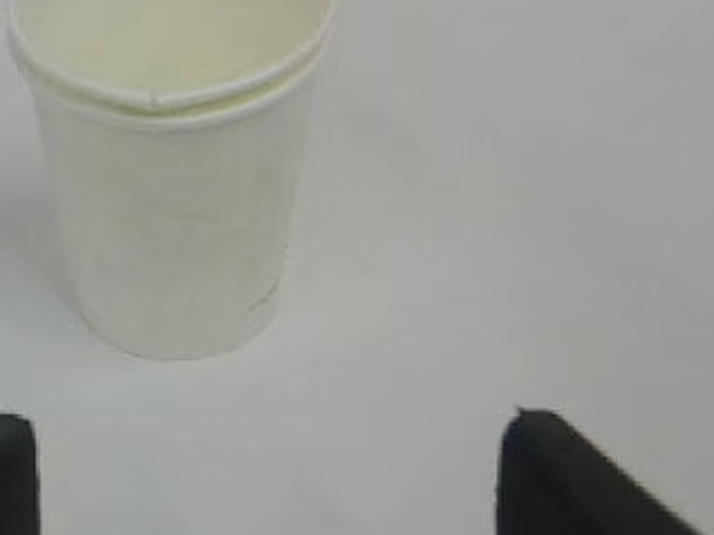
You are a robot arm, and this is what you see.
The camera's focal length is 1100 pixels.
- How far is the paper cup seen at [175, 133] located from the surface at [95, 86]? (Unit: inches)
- ~0.7 inches
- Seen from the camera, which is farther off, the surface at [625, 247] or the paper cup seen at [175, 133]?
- the surface at [625, 247]
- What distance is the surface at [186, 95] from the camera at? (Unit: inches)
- ~8.0 inches
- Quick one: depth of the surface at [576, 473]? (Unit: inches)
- ~4.0 inches
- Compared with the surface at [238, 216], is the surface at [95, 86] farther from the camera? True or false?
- false
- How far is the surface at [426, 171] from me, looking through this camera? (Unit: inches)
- ~12.7 inches
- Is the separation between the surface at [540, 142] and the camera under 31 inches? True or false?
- true
